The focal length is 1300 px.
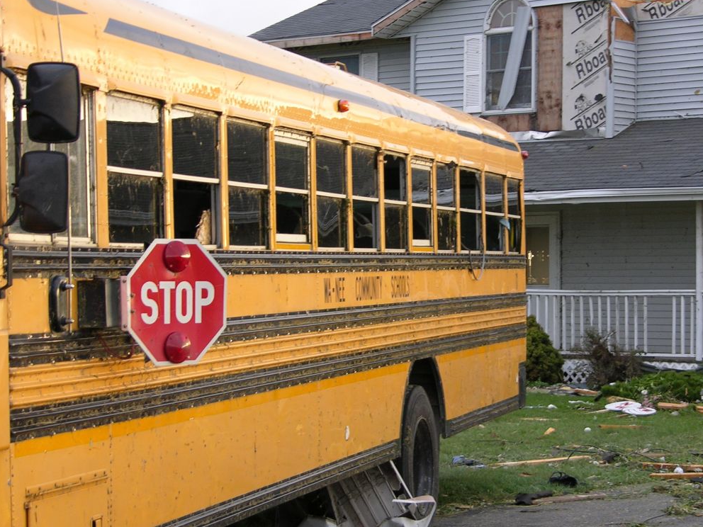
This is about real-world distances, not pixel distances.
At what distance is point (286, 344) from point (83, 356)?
2.06m

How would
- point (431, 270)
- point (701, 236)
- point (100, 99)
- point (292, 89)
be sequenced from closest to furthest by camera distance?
point (100, 99)
point (292, 89)
point (431, 270)
point (701, 236)

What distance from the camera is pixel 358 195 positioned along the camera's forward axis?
27.6 feet

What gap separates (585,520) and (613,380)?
32.4 feet

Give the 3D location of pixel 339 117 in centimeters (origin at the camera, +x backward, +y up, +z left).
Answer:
(-812, 91, 7)

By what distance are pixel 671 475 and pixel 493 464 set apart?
180cm

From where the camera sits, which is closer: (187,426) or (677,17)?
(187,426)

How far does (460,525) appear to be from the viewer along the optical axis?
9720 millimetres

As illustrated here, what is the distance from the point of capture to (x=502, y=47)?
2318cm

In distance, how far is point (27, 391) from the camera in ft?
16.2

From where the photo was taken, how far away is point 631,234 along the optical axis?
21617 mm

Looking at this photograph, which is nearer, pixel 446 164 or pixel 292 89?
pixel 292 89

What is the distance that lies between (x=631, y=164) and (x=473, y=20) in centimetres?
443

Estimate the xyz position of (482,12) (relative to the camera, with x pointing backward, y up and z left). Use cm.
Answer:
(-2326, 449, -234)

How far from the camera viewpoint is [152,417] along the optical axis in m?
5.84

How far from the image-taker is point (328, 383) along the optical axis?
7.81 m

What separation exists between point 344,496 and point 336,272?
153cm

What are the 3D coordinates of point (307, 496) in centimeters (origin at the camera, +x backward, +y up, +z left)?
(-839, -150, 28)

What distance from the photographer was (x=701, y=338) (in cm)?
1961

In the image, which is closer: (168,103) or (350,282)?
(168,103)

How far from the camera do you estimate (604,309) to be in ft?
70.7

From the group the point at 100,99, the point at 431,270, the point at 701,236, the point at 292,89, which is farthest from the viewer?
the point at 701,236

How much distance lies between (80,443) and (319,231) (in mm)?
2792
